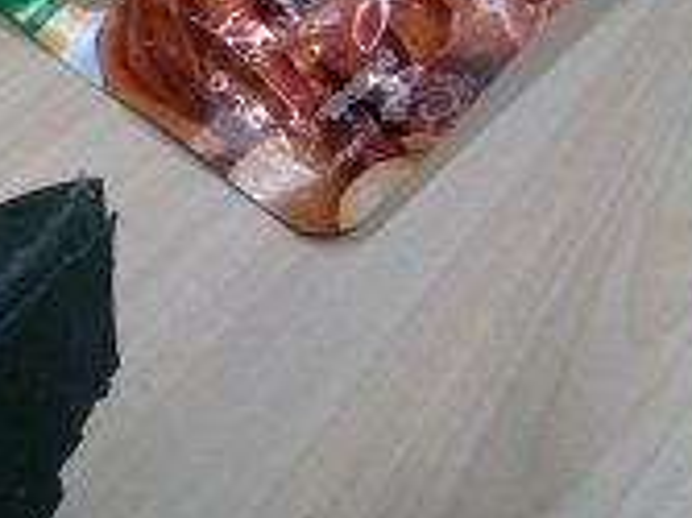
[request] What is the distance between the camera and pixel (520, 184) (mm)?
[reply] 193mm
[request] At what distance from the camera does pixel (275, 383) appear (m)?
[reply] 0.164m
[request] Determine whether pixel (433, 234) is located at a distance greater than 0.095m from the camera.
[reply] Yes
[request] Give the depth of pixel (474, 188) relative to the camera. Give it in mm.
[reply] 192mm
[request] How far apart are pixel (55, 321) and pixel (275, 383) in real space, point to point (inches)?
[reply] 3.3in
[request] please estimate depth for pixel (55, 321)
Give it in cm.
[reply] 8.2cm
